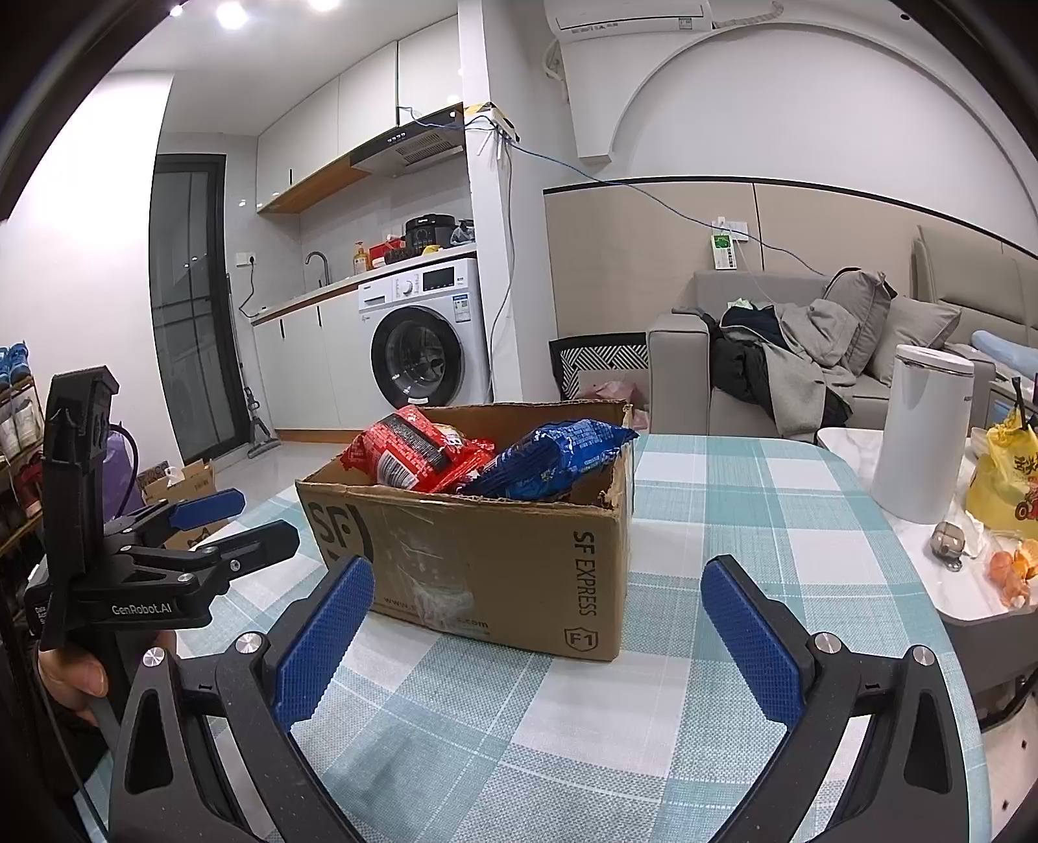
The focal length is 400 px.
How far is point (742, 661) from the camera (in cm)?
7.5
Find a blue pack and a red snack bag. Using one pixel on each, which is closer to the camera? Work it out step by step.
Blue pack: pixel (549, 458), depth: about 15.9 cm
Red snack bag: pixel (405, 452), depth: about 21.6 cm
Compare the depths: 15.9 < 21.6
Answer: blue pack
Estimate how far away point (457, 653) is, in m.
0.205
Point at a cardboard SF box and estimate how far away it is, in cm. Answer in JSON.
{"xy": [503, 572], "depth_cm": 17.9}
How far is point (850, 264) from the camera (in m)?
1.410
